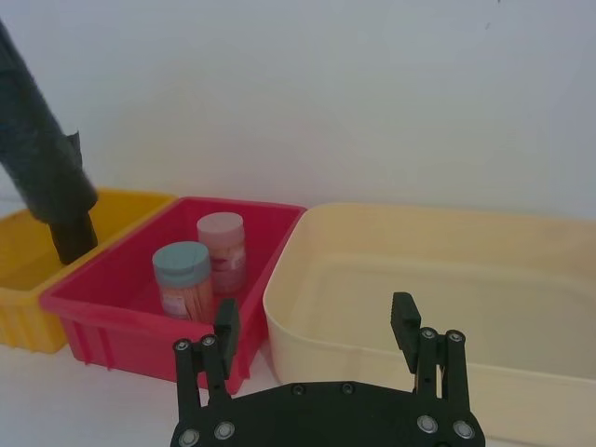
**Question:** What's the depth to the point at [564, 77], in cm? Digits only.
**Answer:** 43

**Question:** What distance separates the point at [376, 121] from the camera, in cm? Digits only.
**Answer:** 49

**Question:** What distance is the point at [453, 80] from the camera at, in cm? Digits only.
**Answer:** 45

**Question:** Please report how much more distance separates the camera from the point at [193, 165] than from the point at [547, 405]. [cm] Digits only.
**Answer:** 35

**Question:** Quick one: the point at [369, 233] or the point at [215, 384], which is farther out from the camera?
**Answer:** point at [369, 233]

